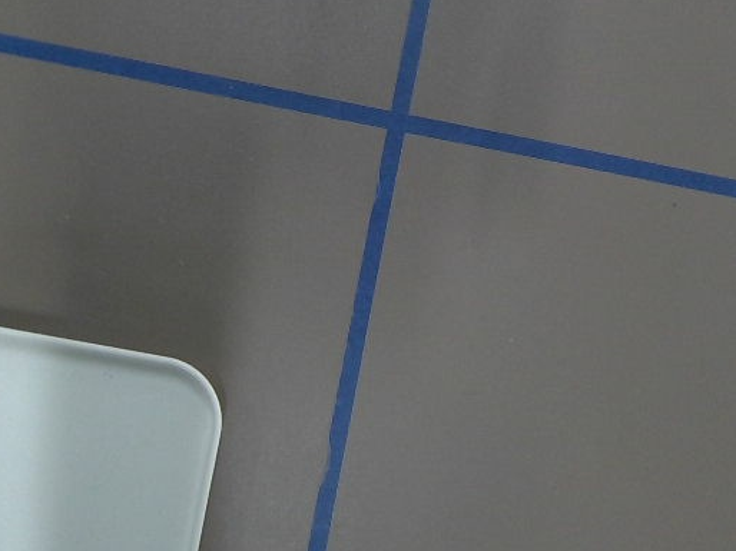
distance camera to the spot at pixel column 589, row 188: 372 mm.
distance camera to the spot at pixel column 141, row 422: 354 mm.
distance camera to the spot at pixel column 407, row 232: 365 mm.
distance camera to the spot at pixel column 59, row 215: 350 mm.
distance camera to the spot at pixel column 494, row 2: 364 mm.
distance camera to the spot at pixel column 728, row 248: 380 mm.
